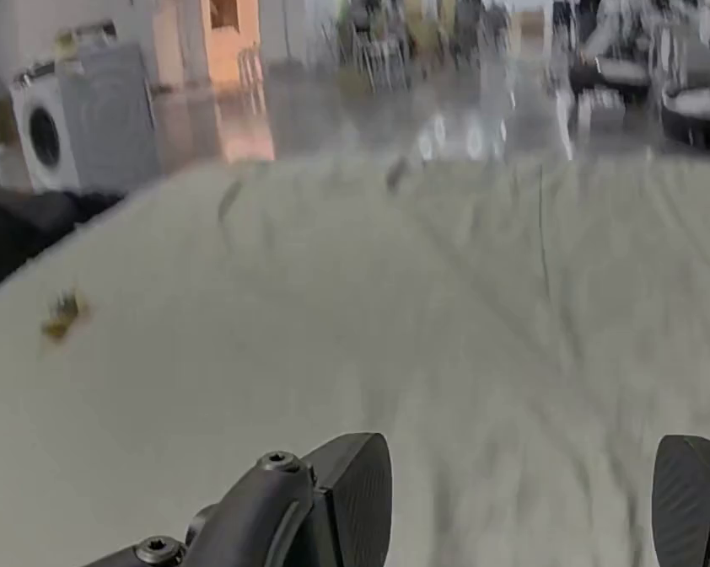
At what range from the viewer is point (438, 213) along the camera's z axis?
740mm

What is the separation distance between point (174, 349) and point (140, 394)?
7.4 cm

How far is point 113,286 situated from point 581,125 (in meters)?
3.223

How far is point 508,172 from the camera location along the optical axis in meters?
0.866

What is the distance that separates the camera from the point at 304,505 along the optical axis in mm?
84

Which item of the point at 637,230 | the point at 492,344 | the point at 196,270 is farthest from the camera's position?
the point at 196,270

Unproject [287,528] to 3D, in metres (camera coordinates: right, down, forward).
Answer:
(-0.014, 0.041, 0.077)

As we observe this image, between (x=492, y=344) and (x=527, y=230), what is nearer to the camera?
(x=492, y=344)

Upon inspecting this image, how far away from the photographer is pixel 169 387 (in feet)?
1.557

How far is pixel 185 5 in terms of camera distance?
669.7 cm

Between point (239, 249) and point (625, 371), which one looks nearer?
point (625, 371)

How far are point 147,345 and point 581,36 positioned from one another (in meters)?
4.668

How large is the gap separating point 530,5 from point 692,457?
7371mm

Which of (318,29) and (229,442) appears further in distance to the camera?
(318,29)

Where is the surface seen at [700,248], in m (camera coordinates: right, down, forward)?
(0.456, -0.039, 0.524)

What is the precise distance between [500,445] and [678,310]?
0.263 metres

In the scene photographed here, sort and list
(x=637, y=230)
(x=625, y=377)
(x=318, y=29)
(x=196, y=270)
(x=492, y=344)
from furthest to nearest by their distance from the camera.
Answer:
(x=318, y=29)
(x=196, y=270)
(x=637, y=230)
(x=492, y=344)
(x=625, y=377)

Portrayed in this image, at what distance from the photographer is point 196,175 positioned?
1116mm

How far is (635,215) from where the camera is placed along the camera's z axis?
638 mm

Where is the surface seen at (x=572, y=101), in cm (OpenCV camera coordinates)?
(179.6, -157.4, 359.7)

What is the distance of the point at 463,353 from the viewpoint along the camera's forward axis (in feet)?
1.469

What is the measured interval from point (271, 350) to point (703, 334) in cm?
44.3

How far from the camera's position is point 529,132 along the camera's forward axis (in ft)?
10.076
